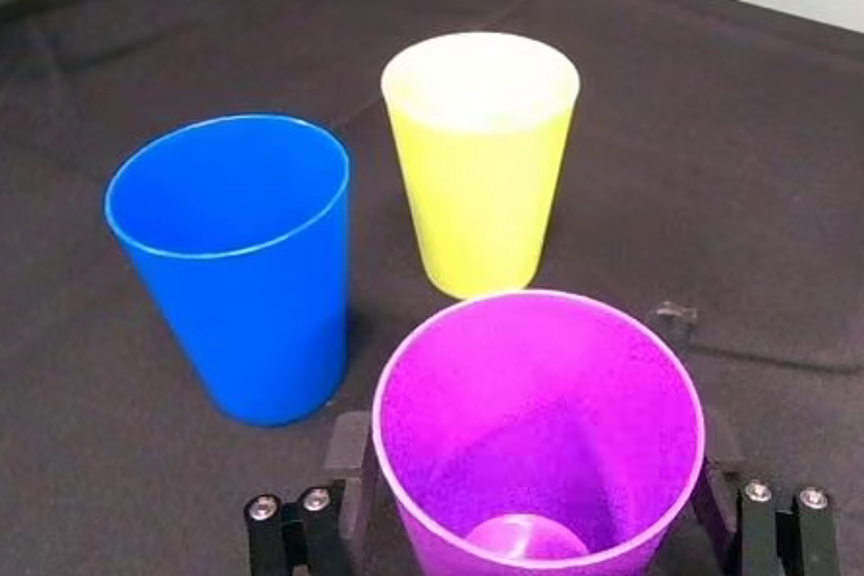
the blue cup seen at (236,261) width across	0.056 m
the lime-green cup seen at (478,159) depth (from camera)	0.228 m
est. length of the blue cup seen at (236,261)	0.092 m
